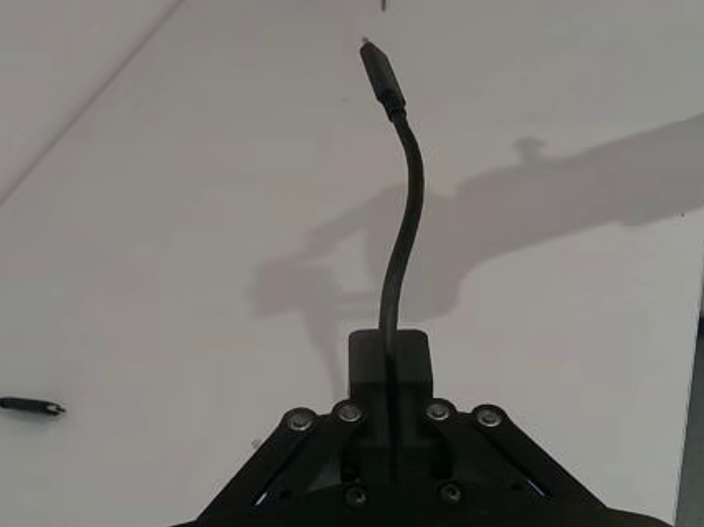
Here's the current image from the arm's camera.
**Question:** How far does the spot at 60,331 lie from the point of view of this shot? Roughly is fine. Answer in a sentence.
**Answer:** I'd estimate 41 centimetres.

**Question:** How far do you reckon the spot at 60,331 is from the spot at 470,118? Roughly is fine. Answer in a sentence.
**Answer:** My estimate is 29 centimetres.

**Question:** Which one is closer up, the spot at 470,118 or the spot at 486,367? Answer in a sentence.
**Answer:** That's the spot at 486,367.

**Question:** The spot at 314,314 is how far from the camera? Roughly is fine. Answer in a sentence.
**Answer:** The camera is 35 centimetres from the spot at 314,314.

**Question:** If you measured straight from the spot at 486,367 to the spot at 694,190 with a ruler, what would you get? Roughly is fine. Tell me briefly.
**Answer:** Best guess: 15 centimetres.

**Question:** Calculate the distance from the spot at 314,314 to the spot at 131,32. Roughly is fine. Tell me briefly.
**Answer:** Around 45 centimetres.

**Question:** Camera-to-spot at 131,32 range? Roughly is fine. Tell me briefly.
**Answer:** Maybe 66 centimetres.

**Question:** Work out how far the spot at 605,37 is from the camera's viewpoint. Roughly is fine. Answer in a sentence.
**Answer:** It's roughly 45 centimetres from the lens.

